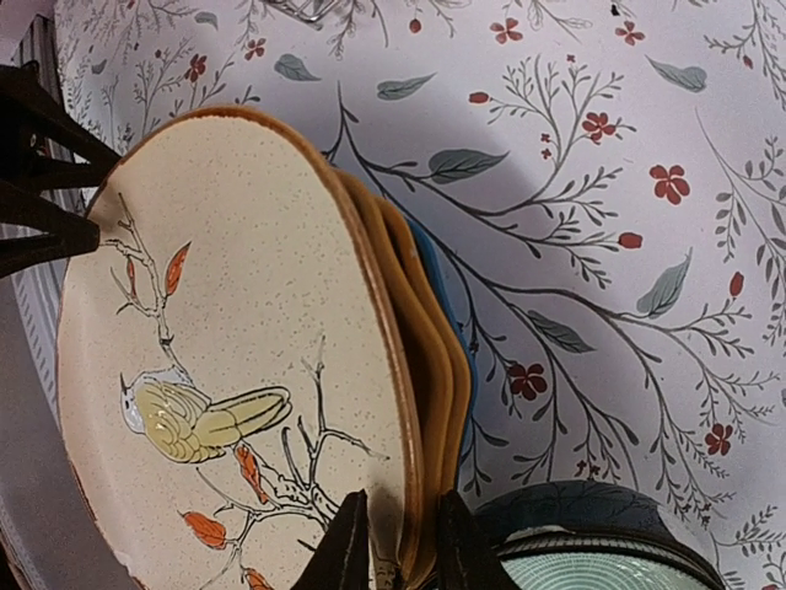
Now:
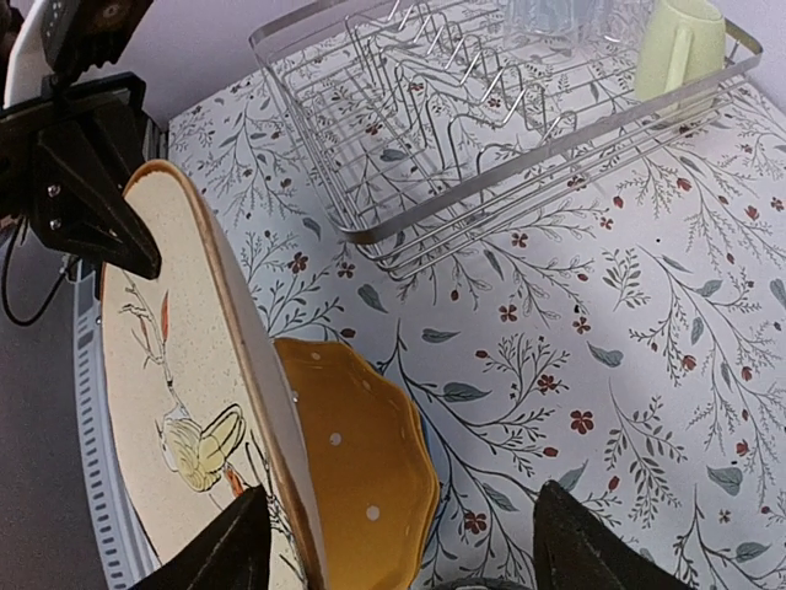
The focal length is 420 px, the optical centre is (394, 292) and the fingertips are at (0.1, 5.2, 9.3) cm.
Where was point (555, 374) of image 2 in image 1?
[609, 109]
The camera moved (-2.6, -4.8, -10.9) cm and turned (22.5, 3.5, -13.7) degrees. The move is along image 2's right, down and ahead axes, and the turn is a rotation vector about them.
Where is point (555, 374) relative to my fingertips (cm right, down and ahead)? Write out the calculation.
Same point in image 1: (609, 109)
Lens distortion: too large to triangulate
Depth ≈ 26.8 cm
Right of the camera ≈ 11.0 cm
Down from the camera ≈ 5.6 cm
Offset = (right, down, depth) − fingertips = (11.0, 5.6, 26.8) − (0.1, 5.2, 9.3) = (10.9, 0.4, 17.5) cm
Would closing now pinch that exact spot? no
